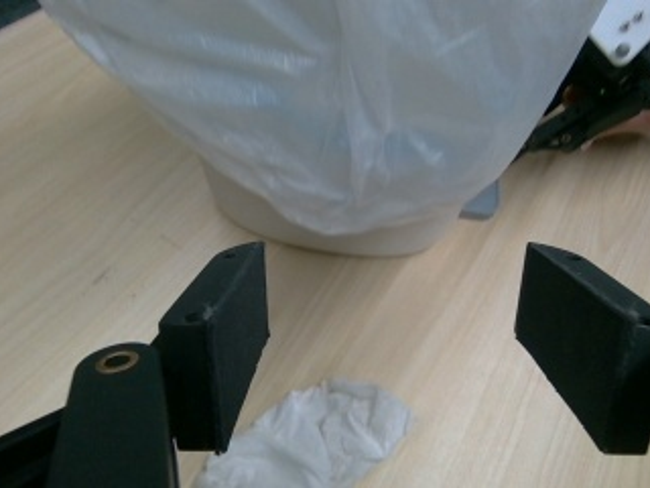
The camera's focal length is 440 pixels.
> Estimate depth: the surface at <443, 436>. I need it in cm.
25 centimeters
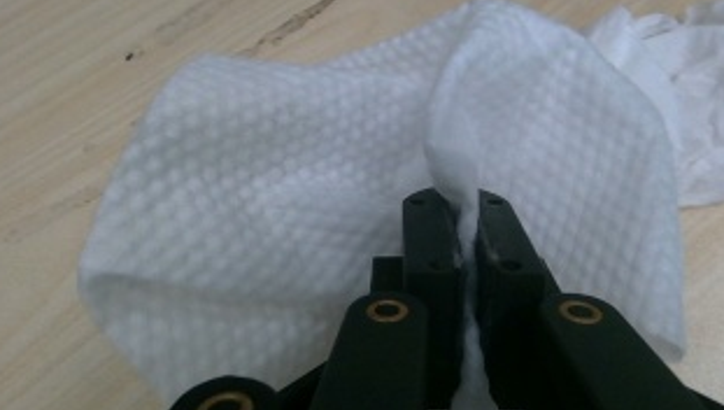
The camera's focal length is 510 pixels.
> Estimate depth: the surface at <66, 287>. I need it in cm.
14 centimeters
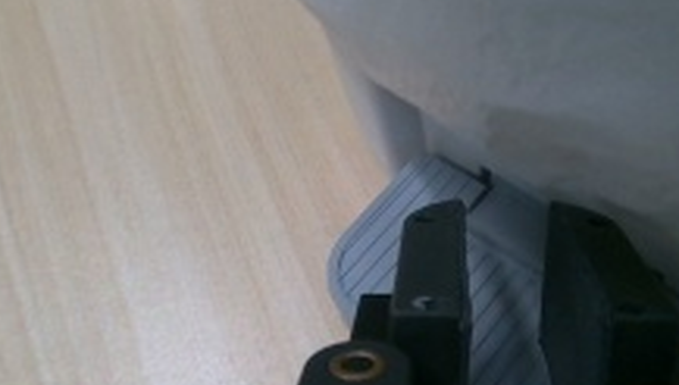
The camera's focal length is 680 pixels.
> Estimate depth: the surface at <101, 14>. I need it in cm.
23 centimeters
